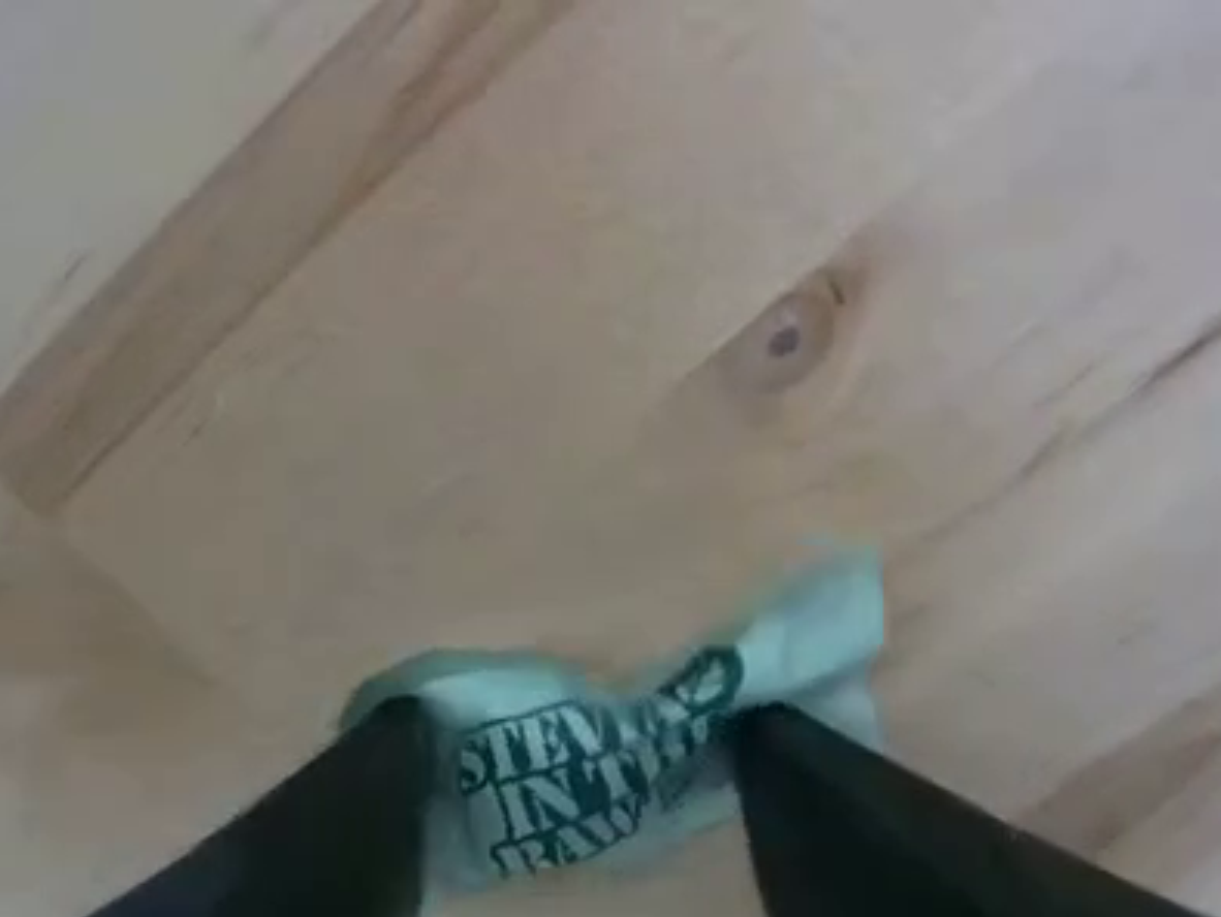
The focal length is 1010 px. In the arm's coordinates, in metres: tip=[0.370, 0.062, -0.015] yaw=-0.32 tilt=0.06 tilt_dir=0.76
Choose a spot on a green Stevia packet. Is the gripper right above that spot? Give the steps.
Green Stevia packet: at (627, 754)
Going straight down, the gripper lands at: (588, 742)
Error right in the image ≈ 0.004 m
Error up in the image ≈ 0.000 m
Image right, in the arm's axes = (cos(yaw), sin(yaw)) = (cos(-0.32), sin(-0.32)) = (0.949, -0.315)
Image up, in the arm's axes = (-sin(yaw), cos(yaw)) = (0.315, 0.949)
Move = error right × image right + error up × image up = 0.004 × (0.949, -0.315) + 0.000 × (0.315, 0.949) = (0.004, -0.001) m
Goal = tip + move = (0.370, 0.062) + (0.004, -0.001) = (0.374, 0.061) m
Length of the move = √(0.004² + (-0.001)²) = 0.004 m
Lined up (within 0.02 m)? 0.004 < 0.02, so yes
